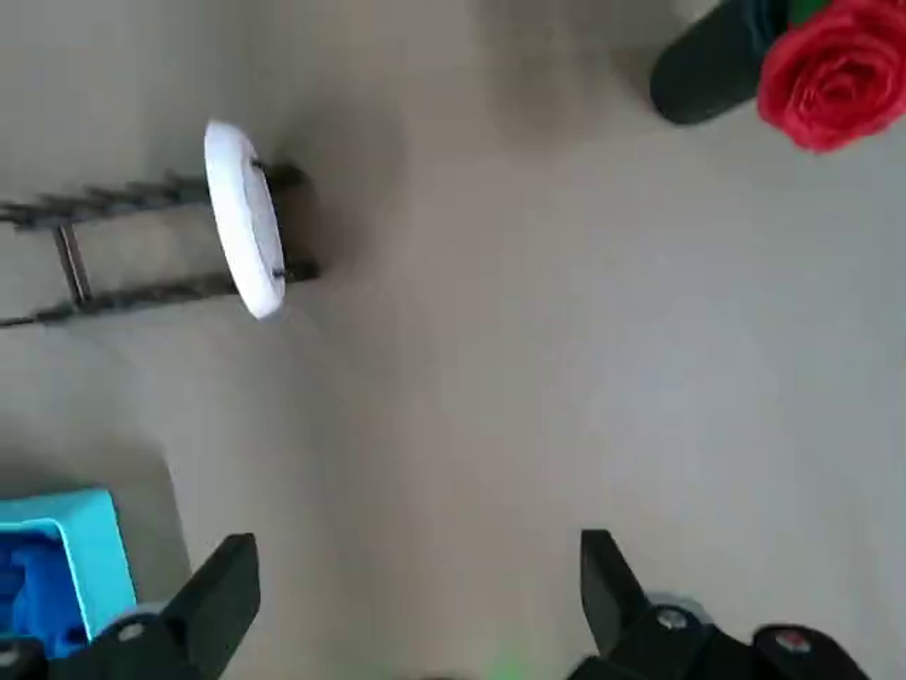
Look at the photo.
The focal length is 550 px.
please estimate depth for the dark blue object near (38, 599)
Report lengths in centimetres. Approximately 59.4 cm.
